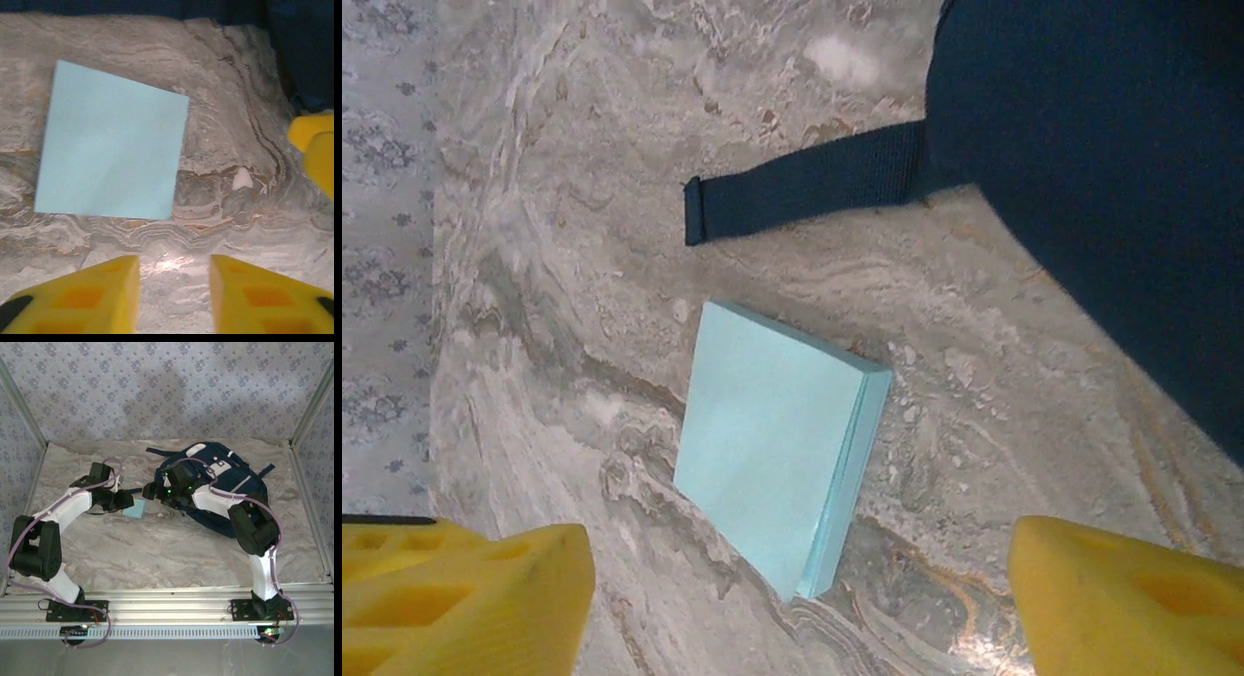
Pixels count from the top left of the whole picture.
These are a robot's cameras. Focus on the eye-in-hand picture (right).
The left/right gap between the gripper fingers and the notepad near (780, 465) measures 0.6 cm to the left.
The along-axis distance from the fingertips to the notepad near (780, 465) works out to 7.1 cm.
